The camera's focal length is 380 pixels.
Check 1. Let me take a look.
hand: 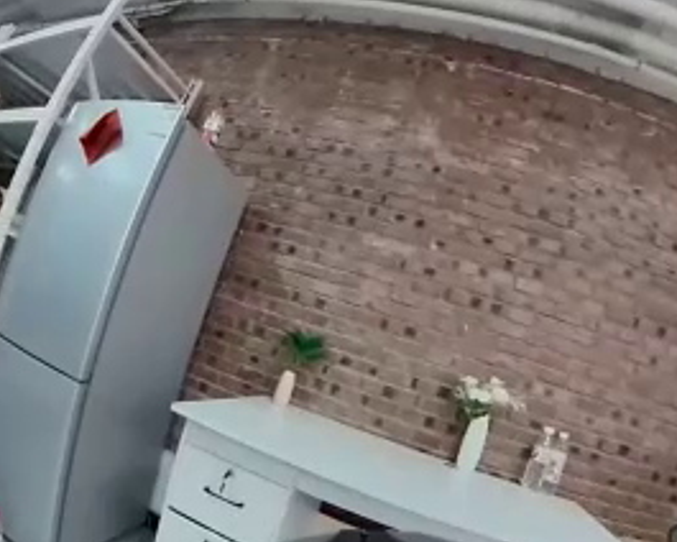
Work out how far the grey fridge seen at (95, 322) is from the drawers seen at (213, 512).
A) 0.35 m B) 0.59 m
B) 0.59 m
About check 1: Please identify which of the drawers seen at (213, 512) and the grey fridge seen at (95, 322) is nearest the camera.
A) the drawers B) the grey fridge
A) the drawers
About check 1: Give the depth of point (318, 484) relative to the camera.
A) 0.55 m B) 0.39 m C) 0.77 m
C) 0.77 m
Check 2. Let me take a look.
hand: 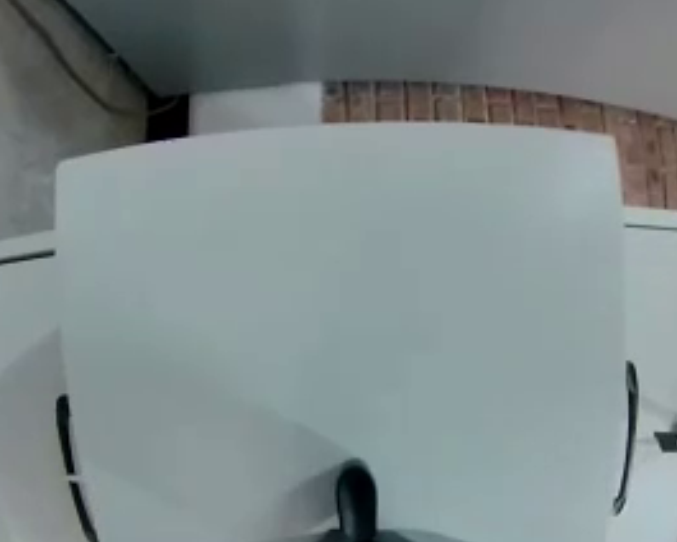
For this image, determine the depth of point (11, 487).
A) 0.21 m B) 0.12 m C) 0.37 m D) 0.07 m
A) 0.21 m
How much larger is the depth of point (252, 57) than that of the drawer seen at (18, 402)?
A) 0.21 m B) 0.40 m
B) 0.40 m
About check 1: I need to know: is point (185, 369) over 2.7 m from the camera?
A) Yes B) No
B) No
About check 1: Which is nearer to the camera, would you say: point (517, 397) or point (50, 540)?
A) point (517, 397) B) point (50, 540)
B) point (50, 540)
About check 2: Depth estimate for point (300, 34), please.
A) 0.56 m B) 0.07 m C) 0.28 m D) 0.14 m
A) 0.56 m
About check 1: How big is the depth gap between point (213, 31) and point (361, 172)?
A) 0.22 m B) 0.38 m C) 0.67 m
B) 0.38 m
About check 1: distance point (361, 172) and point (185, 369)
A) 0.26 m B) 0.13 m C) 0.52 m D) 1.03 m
D) 1.03 m
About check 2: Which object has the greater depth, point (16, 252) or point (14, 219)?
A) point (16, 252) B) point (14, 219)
B) point (14, 219)
